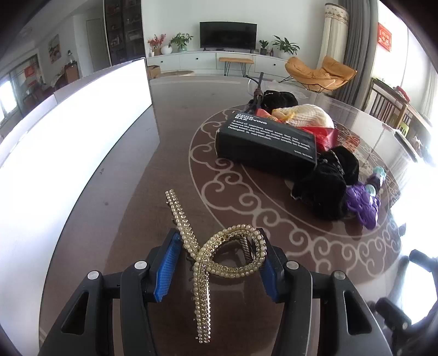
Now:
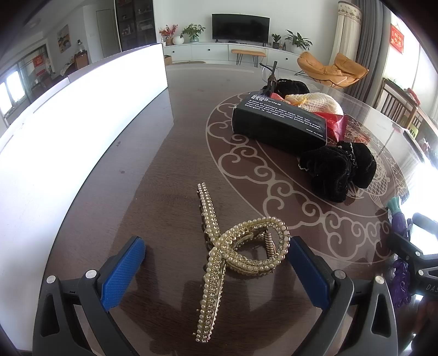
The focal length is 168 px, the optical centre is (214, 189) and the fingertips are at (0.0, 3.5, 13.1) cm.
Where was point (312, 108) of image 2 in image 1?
[300, 122]
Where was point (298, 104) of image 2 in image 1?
[286, 119]
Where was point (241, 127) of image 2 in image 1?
[225, 150]
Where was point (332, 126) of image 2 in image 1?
[322, 141]
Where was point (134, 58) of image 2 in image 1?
[119, 75]
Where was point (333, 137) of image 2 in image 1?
[321, 151]
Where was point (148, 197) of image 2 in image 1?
[132, 232]
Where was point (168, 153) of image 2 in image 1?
[150, 183]
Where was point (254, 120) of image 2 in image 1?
[238, 142]
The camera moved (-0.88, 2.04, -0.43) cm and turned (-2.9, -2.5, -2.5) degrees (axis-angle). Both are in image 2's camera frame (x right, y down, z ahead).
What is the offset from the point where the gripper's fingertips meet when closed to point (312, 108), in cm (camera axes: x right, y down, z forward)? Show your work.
Match in image 1: (300, 122)
Lens distortion: too large to triangulate
Estimated depth: about 19.1 cm
Right of the camera: about 13.9 cm
Down from the camera: about -11.6 cm
From the fingertips = (right, down, depth) - fingertips = (13.9, -11.6, 19.1) - (0.0, 3.5, 13.1) = (13.9, -15.1, 6.0) cm
Between the fingers? no
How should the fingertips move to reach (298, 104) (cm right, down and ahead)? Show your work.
Match in image 1: (286, 119)
Lens distortion: too large to triangulate
Estimated depth: about 19.2 cm
Right of the camera: about 11.7 cm
Down from the camera: about -11.9 cm
From the fingertips = (right, down, depth) - fingertips = (11.7, -11.9, 19.2) - (0.0, 3.5, 13.1) = (11.7, -15.4, 6.1) cm
Between the fingers? no
